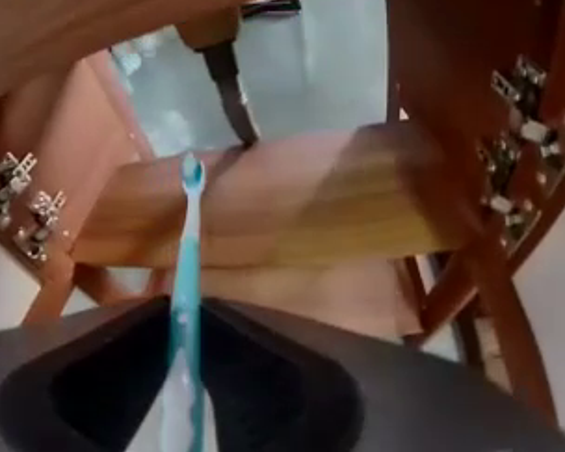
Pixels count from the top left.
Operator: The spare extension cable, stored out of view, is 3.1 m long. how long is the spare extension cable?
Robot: 3.1 m
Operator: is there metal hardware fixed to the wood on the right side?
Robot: yes, there is
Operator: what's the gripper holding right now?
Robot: a teal and white toothbrush
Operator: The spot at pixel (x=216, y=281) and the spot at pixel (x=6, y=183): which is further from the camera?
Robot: The spot at pixel (x=216, y=281)
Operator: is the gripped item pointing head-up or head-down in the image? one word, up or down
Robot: up
